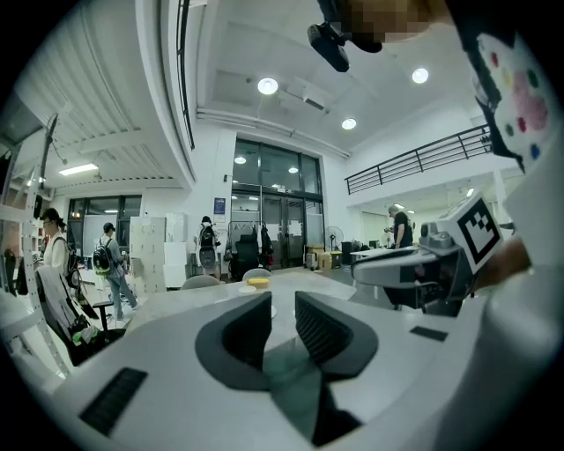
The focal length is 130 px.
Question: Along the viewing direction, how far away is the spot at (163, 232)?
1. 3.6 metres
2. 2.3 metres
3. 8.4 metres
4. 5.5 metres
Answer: 2.

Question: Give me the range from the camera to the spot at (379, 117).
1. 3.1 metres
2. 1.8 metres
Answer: 1.

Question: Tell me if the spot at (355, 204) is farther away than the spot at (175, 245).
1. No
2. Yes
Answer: 2.

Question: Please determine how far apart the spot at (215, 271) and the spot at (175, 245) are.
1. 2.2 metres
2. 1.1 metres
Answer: 2.

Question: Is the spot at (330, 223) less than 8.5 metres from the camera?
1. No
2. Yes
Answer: 2.

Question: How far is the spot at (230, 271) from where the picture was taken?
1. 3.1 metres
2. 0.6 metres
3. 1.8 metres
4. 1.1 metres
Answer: 1.

